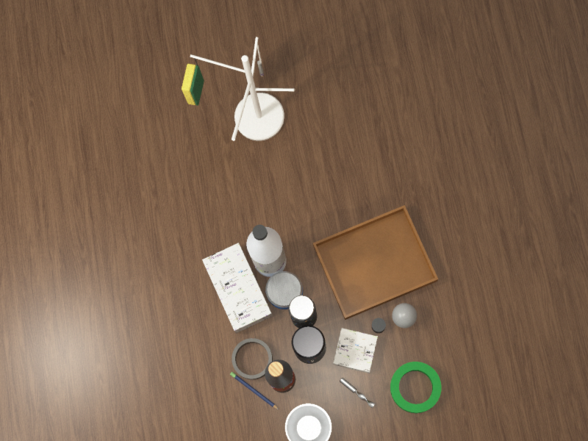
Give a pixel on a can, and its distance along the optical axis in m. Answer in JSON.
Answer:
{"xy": [309, 344], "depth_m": 2.365}

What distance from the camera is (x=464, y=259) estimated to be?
2.50 metres

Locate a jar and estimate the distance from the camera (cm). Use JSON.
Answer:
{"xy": [303, 311], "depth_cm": 235.8}

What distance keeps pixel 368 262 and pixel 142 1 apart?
0.87 m

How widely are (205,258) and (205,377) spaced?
0.895ft

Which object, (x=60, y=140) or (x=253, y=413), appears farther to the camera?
(x=60, y=140)

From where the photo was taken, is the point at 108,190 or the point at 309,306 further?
the point at 108,190

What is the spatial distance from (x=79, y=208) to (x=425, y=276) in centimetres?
83.9

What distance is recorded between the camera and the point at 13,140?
2.63m

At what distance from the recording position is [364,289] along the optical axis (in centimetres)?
249.6

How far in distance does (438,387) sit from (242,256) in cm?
53.5

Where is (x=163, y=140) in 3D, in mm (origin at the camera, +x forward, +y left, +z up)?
(2611, 316, 193)

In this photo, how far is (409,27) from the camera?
2648 mm

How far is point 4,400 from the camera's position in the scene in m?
2.48

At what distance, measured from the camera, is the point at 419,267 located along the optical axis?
8.206 feet

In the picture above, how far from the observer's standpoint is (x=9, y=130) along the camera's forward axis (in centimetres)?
263.8

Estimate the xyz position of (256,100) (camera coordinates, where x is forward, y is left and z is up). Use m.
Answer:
(2.477, 0.087, 0.276)

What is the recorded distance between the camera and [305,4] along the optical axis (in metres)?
2.68
